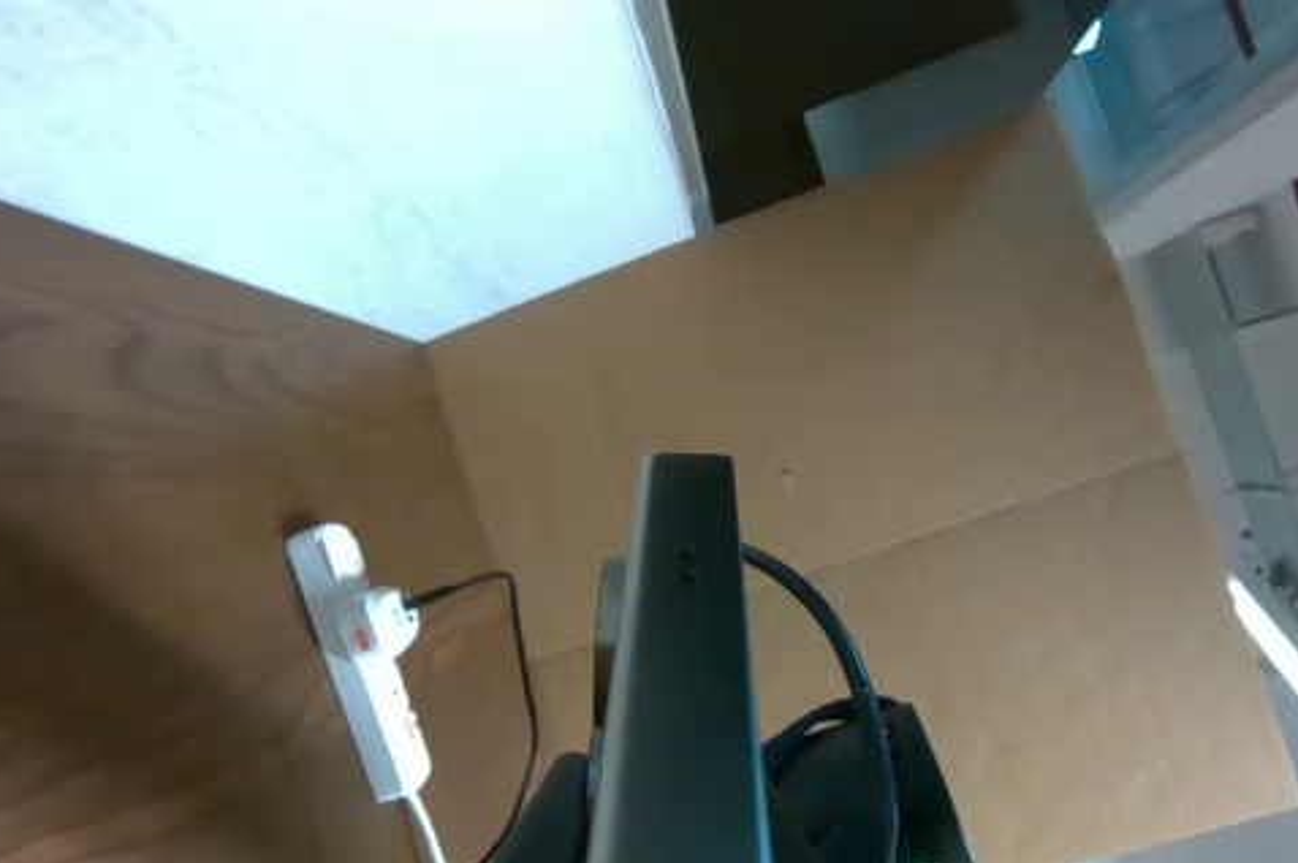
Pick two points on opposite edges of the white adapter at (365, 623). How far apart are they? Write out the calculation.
Physical size ≈ 20.3 cm
Opposite edges: (328, 525), (424, 779)
Size in the image = √((424 − 328)² + (779 − 525)²) = 272 px
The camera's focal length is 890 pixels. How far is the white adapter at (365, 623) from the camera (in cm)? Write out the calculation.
Depth = focal length × physical size / size in the image = 890 × 20.3 / 272 = 66.4 cm
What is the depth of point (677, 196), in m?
0.864
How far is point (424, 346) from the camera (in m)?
1.071
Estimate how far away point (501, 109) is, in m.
0.569
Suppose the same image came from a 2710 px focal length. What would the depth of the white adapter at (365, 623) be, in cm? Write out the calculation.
Depth = focal length × physical size / size in the image = 2710 × 20.3 / 272 = 202.3 cm
